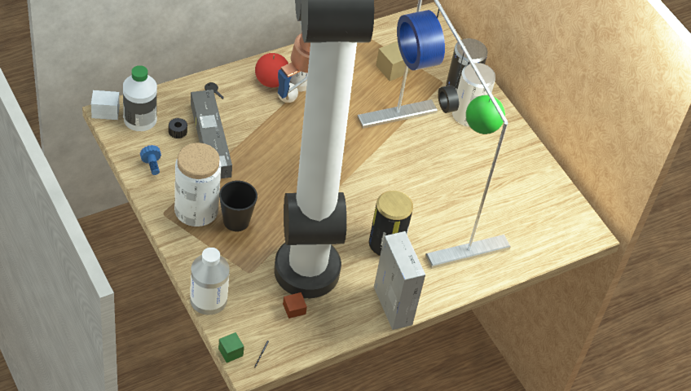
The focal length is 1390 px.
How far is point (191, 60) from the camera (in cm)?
313.5
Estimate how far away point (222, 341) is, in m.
2.354
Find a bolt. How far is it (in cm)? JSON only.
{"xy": [151, 157], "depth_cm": 259.6}
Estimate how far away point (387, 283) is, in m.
2.416
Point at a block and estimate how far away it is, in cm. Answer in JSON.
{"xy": [231, 347], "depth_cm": 234.9}
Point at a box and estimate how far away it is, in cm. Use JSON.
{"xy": [211, 127], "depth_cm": 264.4}
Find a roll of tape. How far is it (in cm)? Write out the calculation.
Pixel: (420, 40)
Edge pixels: (414, 12), (426, 67)
Size in pixels = sqrt((426 - 414)**2 + (67 - 12)**2) = 56 px
Actual size ~ 9.9 cm
Distance from the camera = focal length * actual size / size in pixels = 1390 * 9.9 / 56 = 245.7 cm
